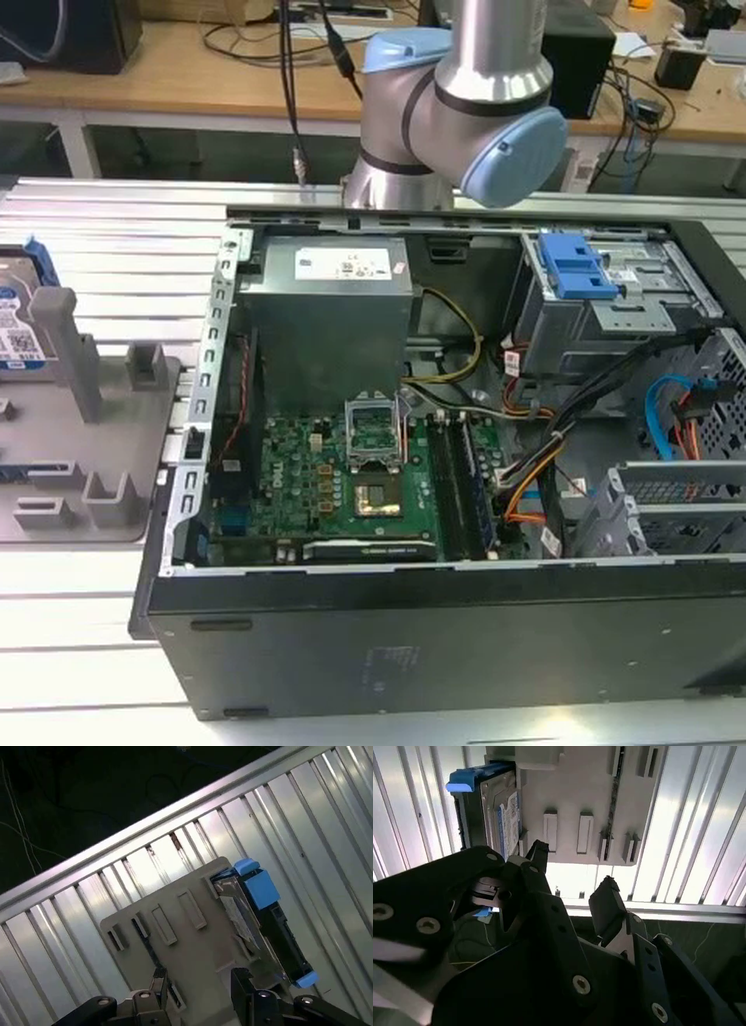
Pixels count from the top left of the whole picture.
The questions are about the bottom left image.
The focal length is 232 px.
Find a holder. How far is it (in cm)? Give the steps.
Position in the image: (175, 938)
Opposite edges: (163, 887), (221, 1013)
Span in the image = √((221 - 163)² + (1013 - 887)²) = 139 px
True span ≈ 20.2 cm
Distance from the camera = focal length × true span / span in the image = 232 × 20.2 / 139 = 33.7 cm
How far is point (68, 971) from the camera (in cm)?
33.5
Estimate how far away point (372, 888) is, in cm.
34.8
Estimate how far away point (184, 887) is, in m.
0.331
